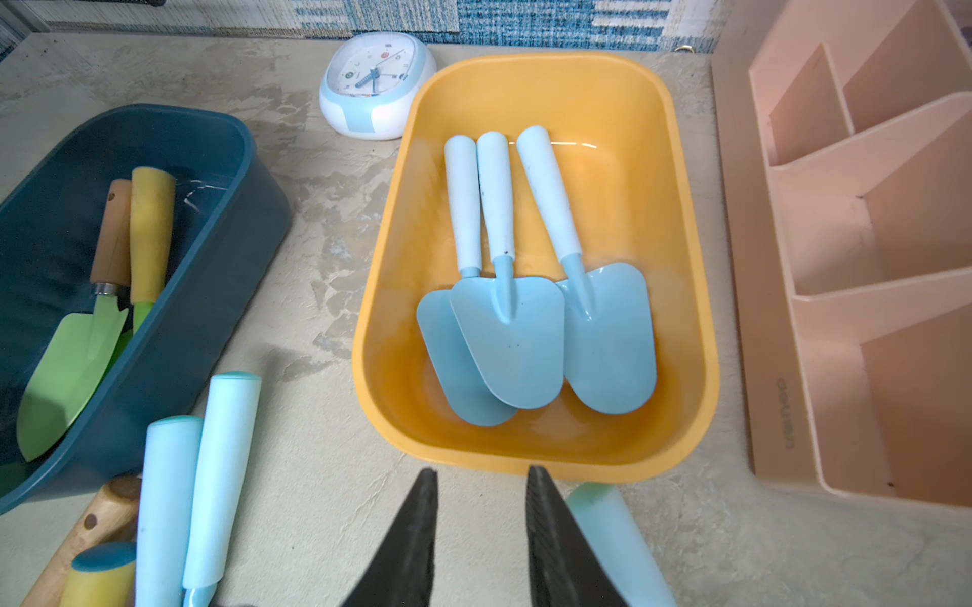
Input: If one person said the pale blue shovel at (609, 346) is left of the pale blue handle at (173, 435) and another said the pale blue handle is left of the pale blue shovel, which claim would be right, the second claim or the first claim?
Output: the second claim
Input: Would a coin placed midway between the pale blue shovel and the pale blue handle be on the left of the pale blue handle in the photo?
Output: no
